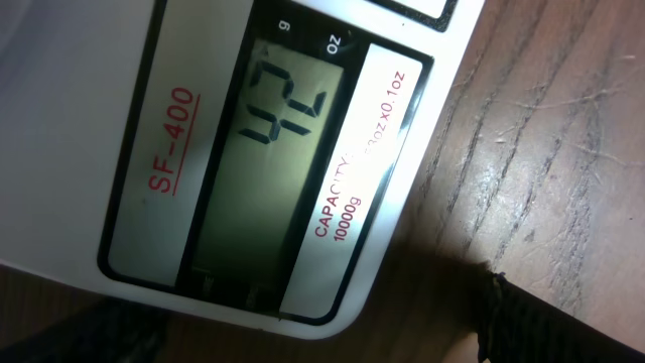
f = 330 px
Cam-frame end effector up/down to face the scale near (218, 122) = up
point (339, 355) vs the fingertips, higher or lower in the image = lower
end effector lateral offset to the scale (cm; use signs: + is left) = +2.2
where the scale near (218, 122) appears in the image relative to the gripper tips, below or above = above
